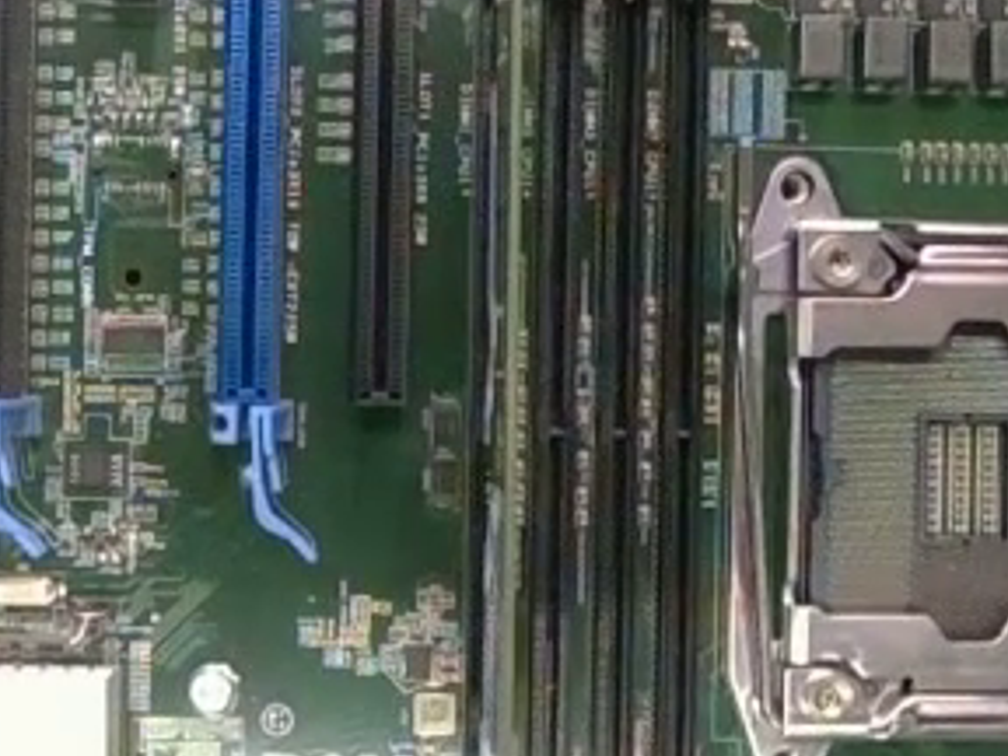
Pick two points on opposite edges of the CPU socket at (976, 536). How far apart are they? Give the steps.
Actual size ~ 8.5 cm
Opposite edges: (976, 225), (976, 740)
Apparent size = 740 - 225 = 515 px
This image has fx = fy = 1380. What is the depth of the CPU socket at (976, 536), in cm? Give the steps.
Depth = focal length * actual size / apparent size = 1380 * 8.5 / 515 = 22.8 cm
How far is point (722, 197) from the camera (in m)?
0.23
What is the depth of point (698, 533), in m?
0.23
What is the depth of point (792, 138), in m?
0.23
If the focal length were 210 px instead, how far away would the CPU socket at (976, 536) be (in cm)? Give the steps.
Depth = focal length * actual size / apparent size = 210 * 8.5 / 515 = 3.5 cm
